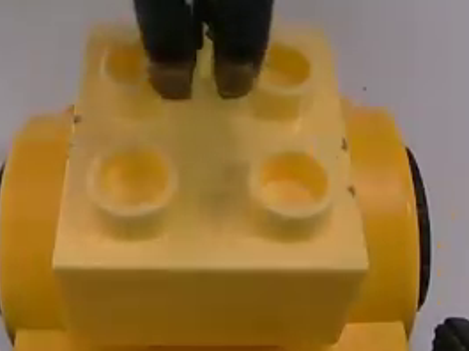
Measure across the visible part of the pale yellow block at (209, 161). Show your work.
Actual size: about 3.5 cm
Opposite edges: (209, 57), (209, 344)
Apparent size = 344 - 57 = 287 px
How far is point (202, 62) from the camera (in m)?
0.088
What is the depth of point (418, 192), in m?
0.097
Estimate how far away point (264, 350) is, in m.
0.086
